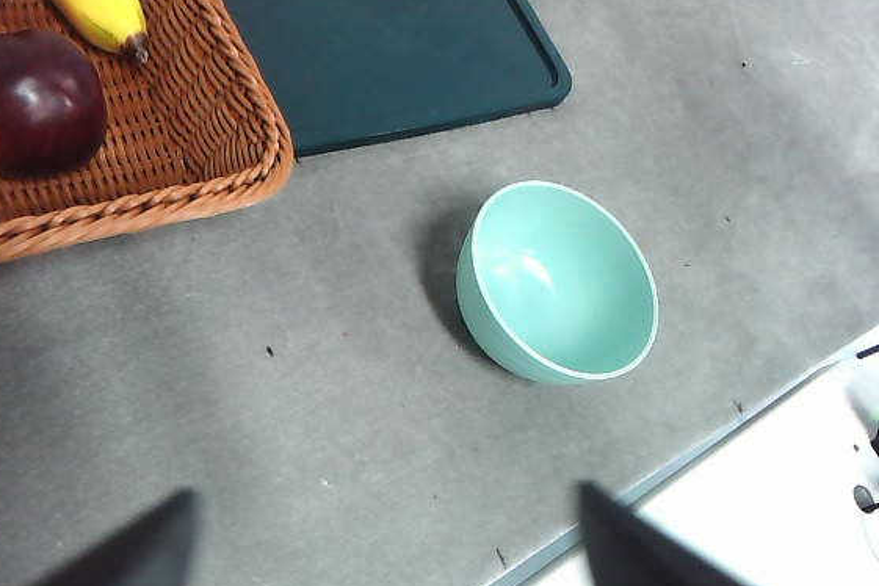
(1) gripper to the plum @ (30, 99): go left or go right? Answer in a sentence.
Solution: Relative to the end effector, the plum @ (30, 99) falls on the left.
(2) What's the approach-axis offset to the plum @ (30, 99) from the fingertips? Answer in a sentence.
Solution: Along the gripper's pointing direction, the plum @ (30, 99) lies ahead of the fingertips by 19.6 centimeters.
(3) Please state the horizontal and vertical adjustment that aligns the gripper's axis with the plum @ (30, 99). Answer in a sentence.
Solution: Move the gripper 14.5 centimeters to the left and 5.8 centimeters up.
